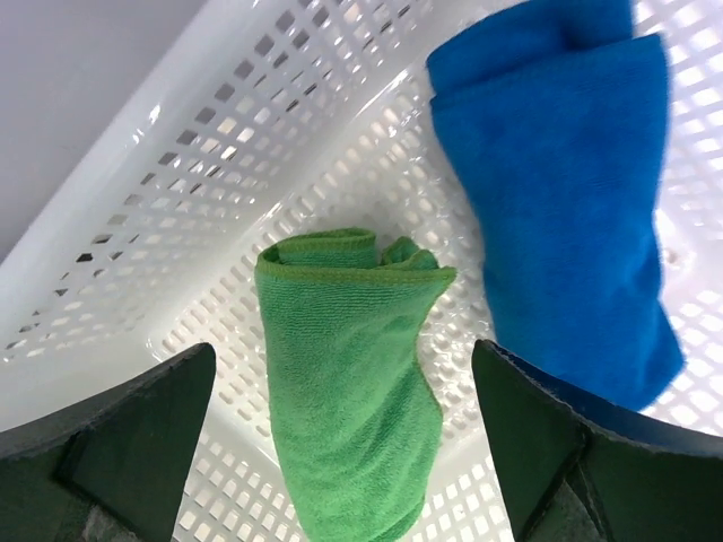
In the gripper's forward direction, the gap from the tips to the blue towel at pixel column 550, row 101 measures 0.07 meters.
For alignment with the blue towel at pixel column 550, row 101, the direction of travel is right.
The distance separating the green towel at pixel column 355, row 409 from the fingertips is 0.06 meters.
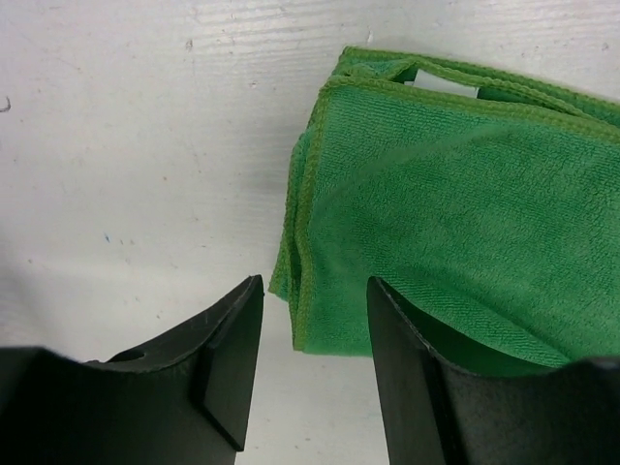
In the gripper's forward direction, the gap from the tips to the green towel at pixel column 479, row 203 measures 0.04 meters.
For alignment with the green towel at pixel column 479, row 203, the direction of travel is right.
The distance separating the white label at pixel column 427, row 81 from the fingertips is 0.09 meters.
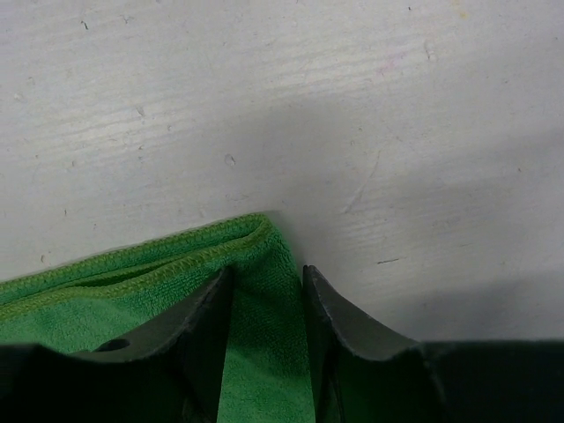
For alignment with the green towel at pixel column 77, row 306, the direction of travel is left.
